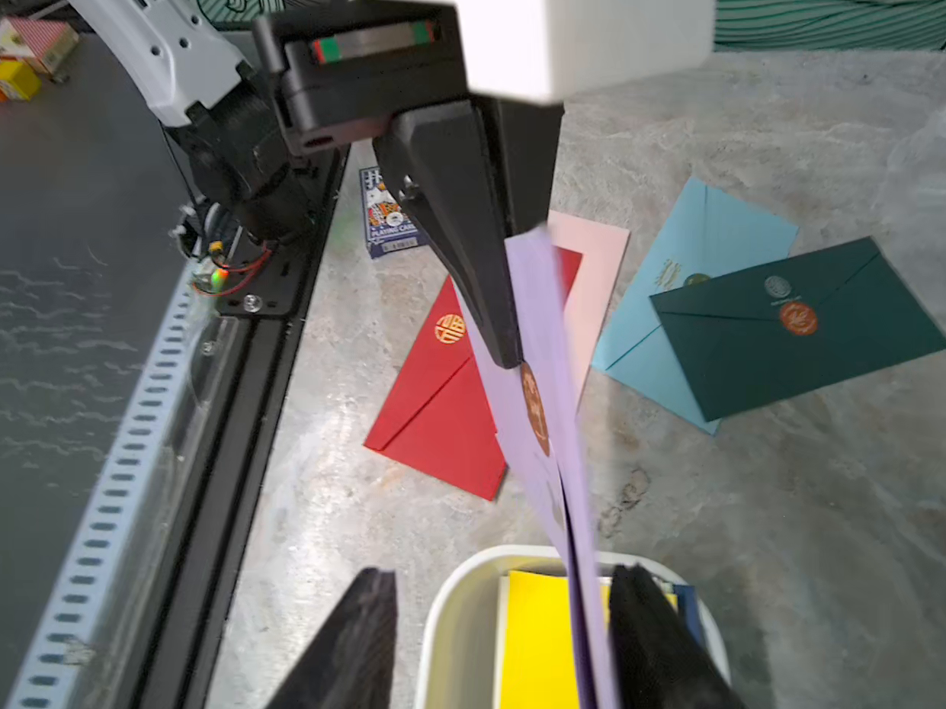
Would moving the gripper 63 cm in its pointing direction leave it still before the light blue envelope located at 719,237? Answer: No
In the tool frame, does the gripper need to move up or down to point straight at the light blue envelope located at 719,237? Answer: Down
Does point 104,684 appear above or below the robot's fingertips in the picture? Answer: Below
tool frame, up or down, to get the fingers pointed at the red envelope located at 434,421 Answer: Down
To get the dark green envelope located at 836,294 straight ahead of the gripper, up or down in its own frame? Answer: Down
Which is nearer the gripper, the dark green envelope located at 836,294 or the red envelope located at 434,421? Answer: The red envelope
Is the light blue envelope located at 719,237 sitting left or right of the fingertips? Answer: Right
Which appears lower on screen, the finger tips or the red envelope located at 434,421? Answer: The finger tips
